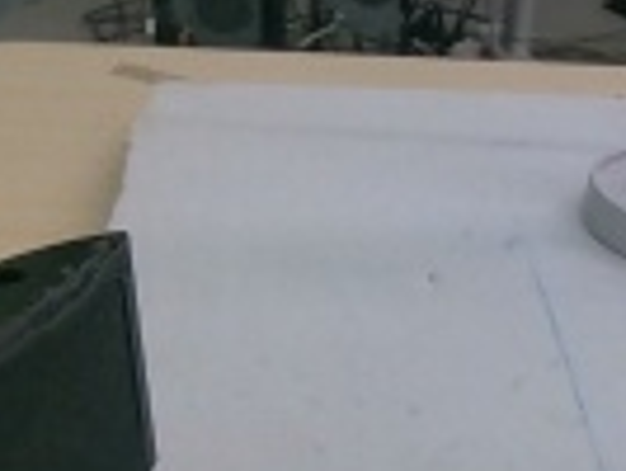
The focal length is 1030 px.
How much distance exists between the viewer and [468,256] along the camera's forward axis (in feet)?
1.063

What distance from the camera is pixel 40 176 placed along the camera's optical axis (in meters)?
0.402

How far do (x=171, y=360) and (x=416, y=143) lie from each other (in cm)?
14.4

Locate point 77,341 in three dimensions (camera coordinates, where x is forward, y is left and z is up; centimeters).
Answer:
(8.5, 1.8, -0.8)

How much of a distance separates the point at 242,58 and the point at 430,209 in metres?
0.183

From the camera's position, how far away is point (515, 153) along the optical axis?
1.249 feet

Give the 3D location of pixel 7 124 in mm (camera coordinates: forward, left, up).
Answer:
(435, 116, 44)

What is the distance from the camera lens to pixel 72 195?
15.40 inches

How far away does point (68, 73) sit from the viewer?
0.478 m

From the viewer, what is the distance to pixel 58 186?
0.395 m

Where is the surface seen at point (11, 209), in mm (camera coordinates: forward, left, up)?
(383, 101, 9)

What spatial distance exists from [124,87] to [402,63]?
5.05 inches

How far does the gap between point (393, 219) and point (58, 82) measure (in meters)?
0.194

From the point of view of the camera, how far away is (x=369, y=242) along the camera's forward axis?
331 millimetres

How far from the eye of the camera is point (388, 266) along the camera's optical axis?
0.319m

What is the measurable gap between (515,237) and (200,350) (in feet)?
0.362

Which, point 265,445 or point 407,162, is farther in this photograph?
point 407,162

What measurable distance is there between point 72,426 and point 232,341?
20.6 cm

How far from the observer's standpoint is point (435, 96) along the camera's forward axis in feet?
1.381
